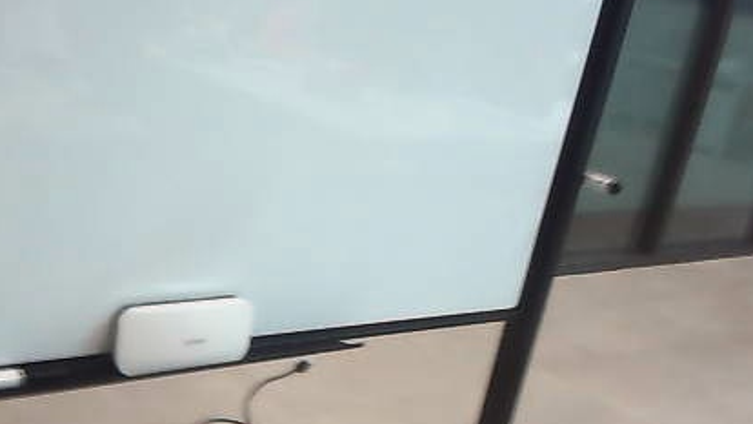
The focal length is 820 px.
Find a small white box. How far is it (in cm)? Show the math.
Position in the image: (162, 337)
Edge pixels: (179, 303), (186, 366)
Size in the image = sqrt((186 - 179)^2 + (366 - 303)^2) = 63 px
Real size ≈ 5.8 cm
Distance from the camera = focal length * real size / size in the image = 820 * 5.8 / 63 = 75.5 cm
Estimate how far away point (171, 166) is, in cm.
69.1
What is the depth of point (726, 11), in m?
3.515
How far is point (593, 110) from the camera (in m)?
0.955
